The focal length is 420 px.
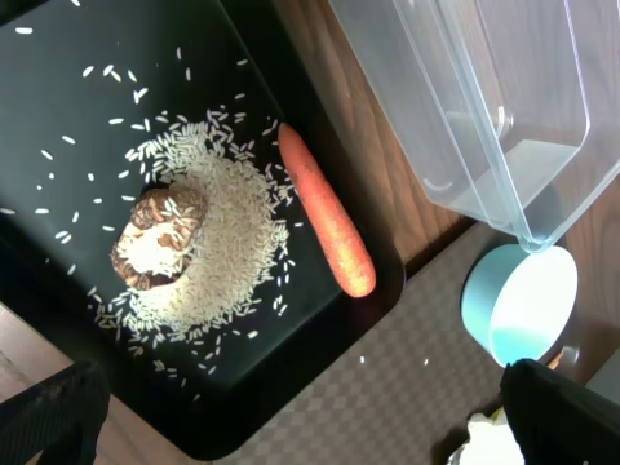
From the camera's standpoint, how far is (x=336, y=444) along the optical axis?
1.227 feet

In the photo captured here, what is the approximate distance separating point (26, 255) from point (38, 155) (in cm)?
5.3

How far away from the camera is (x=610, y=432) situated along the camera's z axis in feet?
0.212

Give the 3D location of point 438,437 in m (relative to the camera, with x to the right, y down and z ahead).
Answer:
(0.137, 0.219, 0.446)

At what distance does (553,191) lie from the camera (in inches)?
11.95

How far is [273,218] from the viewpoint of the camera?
28.3 cm

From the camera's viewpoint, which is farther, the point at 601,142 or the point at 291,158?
the point at 601,142

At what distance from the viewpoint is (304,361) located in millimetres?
303

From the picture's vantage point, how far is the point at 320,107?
0.791 ft

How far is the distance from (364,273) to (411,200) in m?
0.081

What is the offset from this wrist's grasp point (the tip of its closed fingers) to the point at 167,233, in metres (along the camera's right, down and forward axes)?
(-0.077, -0.034, 0.135)

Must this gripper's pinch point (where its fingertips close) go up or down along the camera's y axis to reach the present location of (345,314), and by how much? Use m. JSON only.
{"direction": "down", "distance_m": 0.029}

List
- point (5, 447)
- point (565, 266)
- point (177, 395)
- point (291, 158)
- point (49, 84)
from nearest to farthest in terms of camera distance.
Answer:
point (5, 447), point (49, 84), point (291, 158), point (177, 395), point (565, 266)

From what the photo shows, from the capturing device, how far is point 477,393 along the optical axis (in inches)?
18.03

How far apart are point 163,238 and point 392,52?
0.170m

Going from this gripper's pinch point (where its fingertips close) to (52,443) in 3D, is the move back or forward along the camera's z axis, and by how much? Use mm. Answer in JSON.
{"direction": "back", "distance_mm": 19}

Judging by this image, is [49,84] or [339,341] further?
[339,341]

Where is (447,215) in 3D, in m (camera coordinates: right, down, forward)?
(0.119, -0.015, 0.364)

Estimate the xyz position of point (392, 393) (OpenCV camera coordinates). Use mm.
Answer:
(76, 150, 390)

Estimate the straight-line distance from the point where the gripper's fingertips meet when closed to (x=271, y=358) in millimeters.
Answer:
227

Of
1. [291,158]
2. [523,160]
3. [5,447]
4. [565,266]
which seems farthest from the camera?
[565,266]

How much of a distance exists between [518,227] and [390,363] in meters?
0.177

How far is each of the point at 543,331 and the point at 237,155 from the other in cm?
34.7

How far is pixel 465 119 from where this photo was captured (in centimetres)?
23.0

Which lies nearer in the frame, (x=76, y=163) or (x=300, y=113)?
(x=76, y=163)

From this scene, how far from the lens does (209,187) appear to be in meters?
0.255

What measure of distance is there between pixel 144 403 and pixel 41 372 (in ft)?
0.202
